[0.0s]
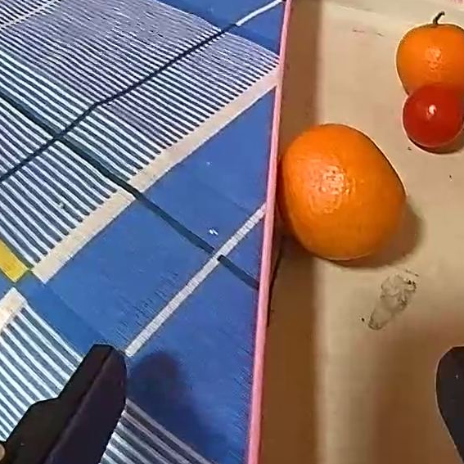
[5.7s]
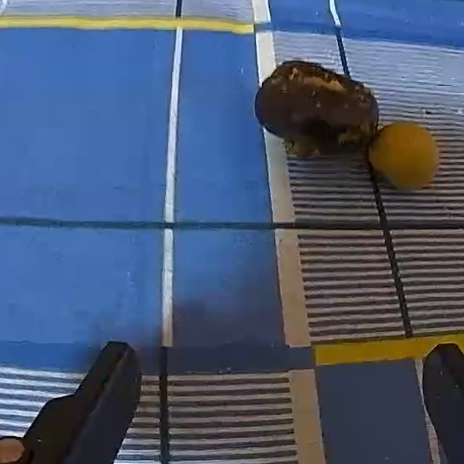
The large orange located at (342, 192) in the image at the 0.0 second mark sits 14 cm from the camera.
